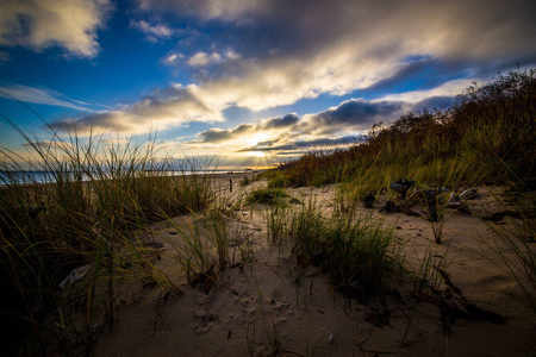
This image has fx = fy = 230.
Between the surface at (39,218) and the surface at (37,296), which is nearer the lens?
The surface at (37,296)

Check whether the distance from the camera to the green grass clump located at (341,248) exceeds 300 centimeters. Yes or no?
No

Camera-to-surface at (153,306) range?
104.1 centimeters

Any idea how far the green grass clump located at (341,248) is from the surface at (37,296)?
142.7 centimeters

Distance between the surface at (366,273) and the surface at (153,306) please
99.3 centimeters

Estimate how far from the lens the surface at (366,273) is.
105.1 centimeters

